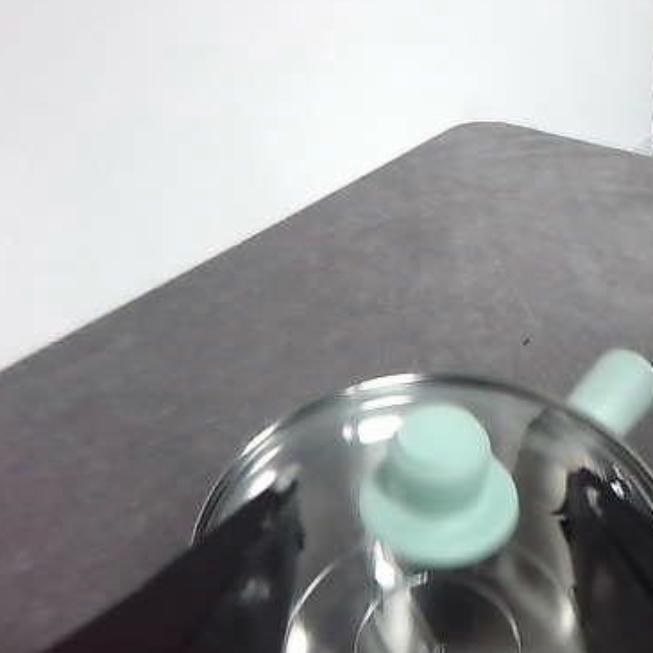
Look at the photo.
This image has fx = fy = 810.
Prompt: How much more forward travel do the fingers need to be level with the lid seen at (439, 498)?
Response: Estimated 9.8 cm.

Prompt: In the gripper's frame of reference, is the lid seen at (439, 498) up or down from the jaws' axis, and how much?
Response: Go 6.6 cm down.

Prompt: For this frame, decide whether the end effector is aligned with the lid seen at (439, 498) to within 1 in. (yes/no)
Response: No.

